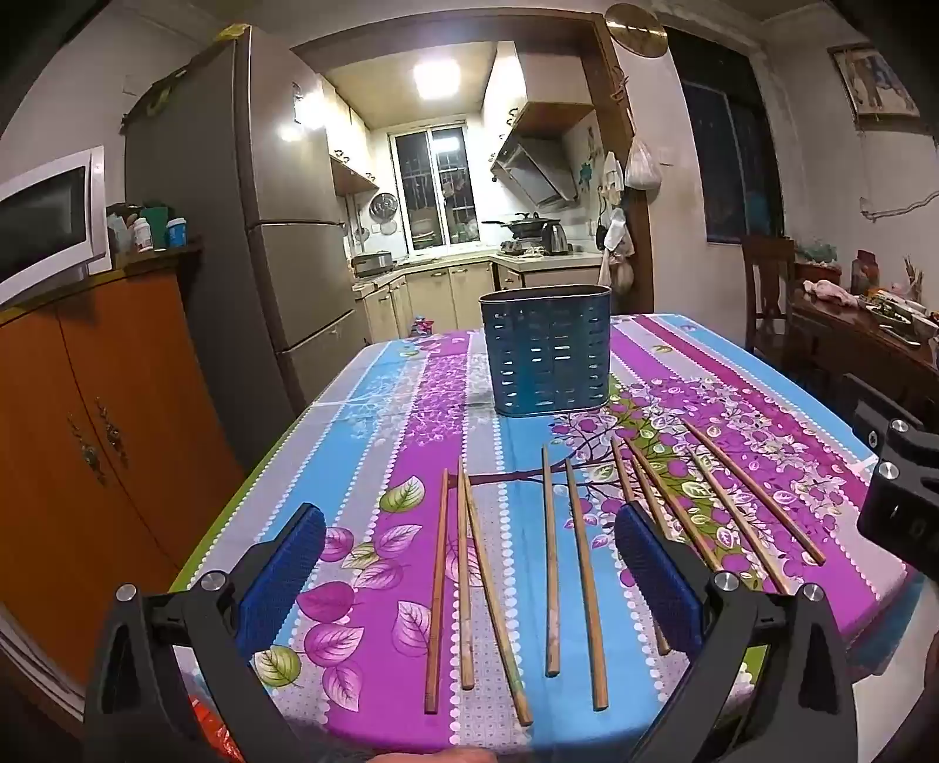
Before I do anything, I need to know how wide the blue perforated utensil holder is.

5.6 inches

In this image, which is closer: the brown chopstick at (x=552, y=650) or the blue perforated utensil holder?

The brown chopstick

